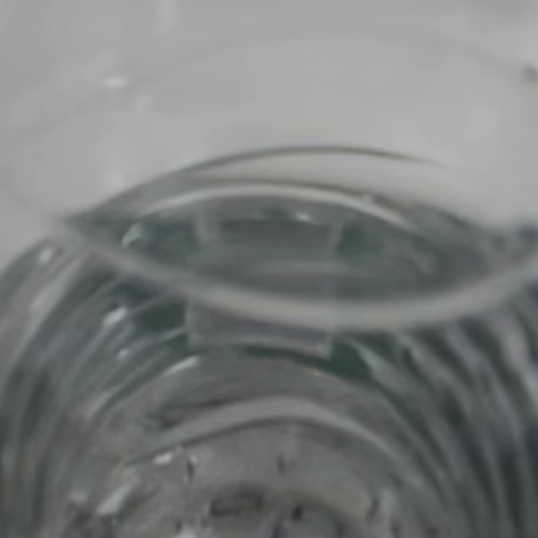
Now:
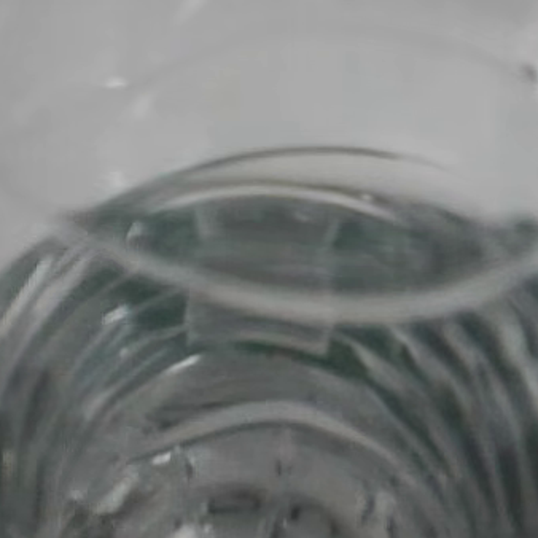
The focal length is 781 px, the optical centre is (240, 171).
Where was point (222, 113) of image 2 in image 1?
[220, 113]
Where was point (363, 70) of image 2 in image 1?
[361, 69]
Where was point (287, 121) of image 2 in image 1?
[285, 121]
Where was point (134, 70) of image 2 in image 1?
[132, 71]
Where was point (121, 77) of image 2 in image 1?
[119, 77]
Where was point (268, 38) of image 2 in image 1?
[266, 38]
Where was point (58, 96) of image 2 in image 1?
[56, 97]
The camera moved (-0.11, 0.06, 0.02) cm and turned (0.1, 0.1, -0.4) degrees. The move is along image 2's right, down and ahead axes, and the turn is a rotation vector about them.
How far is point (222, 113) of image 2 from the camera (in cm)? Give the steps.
Match in image 1: (220, 113)
Lens distortion: small
With the camera's turn undone = (220, 113) rotated by (-0.1, -0.1, 0.4) degrees = (219, 114)
Disparity in x = 219 - 222 = -3 px, too small to triangulate
Estimated depth ≈ 31.6 cm
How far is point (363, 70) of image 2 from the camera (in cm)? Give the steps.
Match in image 1: (361, 69)
Lens distortion: small
With the camera's turn undone = (361, 69) rotated by (-0.1, -0.1, 0.4) degrees = (360, 71)
Disparity in x = 360 - 363 = -3 px, too small to triangulate
Estimated depth ≈ 34.6 cm
